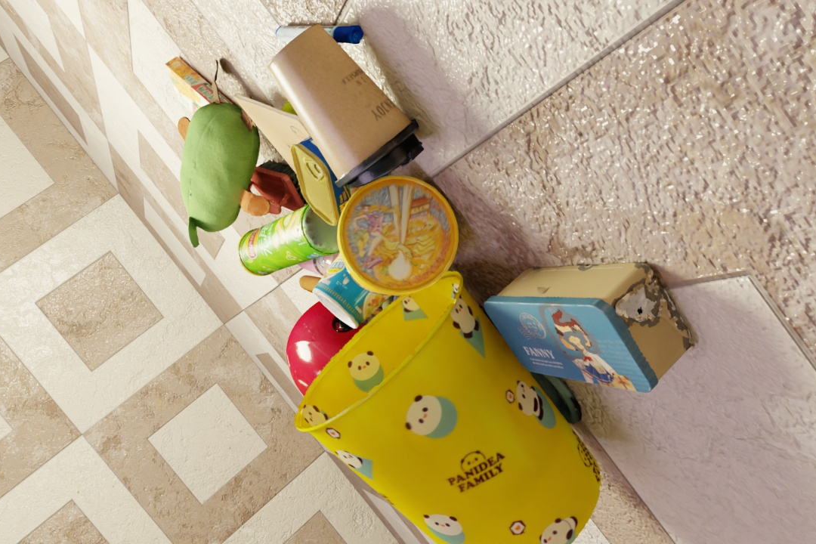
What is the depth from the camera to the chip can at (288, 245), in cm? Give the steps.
Edge pixels: (238, 256), (336, 226)
Real size across the view ≈ 13.8 cm
Apparent size = √((336 - 238)² + (256 - 226)²) = 102 px
Focal length ≈ 690 px
Distance from the camera = focal length × real size / apparent size = 690 × 13.8 / 102 = 93.4 cm
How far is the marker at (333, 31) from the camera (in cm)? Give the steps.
Edge pixels: (275, 34), (363, 34)
Real size across the view ≈ 8.4 cm
Apparent size = 363 - 275 = 88 px
Distance from the camera = focal length × real size / apparent size = 690 × 8.4 / 88 = 65.9 cm
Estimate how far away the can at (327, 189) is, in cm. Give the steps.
Edge pixels: (290, 147), (346, 202)
Real size across the view ≈ 8.2 cm
Apparent size = √((346 - 290)² + (202 - 147)²) = 78 px
Distance from the camera = focal length × real size / apparent size = 690 × 8.2 / 78 = 72.5 cm
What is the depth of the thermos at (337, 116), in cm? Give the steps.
Edge pixels: (303, 29), (389, 172)
Real size across the view ≈ 15.0 cm
Apparent size = √((389 - 303)² + (172 - 29)²) = 167 px
Distance from the camera = focal length × real size / apparent size = 690 × 15.0 / 167 = 62.0 cm
